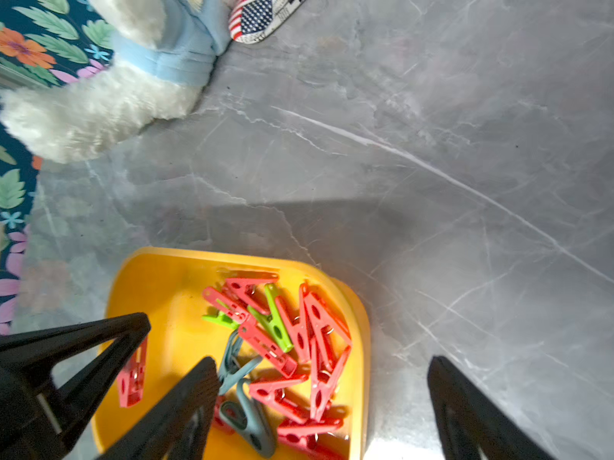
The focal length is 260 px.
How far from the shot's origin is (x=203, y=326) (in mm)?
272

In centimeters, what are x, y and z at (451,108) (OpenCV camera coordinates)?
(11.2, -8.8, 19.4)

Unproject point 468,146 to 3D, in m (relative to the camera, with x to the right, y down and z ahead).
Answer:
(0.120, -0.058, 0.185)

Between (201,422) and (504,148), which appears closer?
(201,422)

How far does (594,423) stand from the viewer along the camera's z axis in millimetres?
139

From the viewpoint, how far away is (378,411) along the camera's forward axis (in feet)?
0.624

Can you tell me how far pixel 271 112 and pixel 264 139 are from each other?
28 mm

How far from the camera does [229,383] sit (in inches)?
9.18

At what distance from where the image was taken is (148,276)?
0.813 ft

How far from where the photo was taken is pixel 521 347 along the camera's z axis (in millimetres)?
158

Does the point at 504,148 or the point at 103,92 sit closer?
the point at 504,148

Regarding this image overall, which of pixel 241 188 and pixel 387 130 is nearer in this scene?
pixel 387 130

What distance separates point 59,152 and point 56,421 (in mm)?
219

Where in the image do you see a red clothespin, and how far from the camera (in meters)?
(131,378), 0.198 meters

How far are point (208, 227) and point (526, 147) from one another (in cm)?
29.3

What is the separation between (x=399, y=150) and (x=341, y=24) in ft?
0.466

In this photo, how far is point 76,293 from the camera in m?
0.403

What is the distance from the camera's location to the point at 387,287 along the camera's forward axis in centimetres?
19.9
